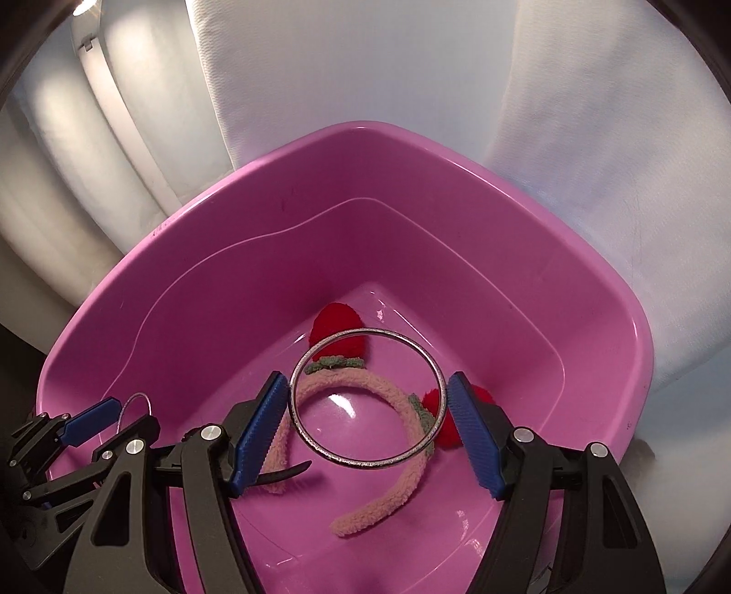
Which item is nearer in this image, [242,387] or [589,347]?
[589,347]

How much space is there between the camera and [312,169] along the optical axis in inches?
7.14

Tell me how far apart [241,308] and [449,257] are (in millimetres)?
175

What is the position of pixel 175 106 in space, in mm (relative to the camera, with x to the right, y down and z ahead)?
(-255, -272, 229)

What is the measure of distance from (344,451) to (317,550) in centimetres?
11.2

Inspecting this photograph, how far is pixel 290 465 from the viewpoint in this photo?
0.24 m

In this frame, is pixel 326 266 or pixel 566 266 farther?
pixel 326 266

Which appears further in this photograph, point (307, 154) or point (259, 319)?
point (259, 319)

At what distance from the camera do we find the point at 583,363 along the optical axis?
0.12 m

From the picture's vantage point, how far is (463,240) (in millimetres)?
173

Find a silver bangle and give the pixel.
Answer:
[367, 397]

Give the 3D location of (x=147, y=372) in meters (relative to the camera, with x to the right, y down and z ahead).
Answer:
(-0.192, 0.053, 0.187)

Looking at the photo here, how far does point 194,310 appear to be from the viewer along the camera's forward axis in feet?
0.64

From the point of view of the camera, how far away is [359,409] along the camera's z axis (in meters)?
0.26

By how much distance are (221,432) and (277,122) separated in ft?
0.58

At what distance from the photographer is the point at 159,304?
165 millimetres

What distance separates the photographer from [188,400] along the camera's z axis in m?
0.24

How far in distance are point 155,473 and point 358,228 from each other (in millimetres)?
230
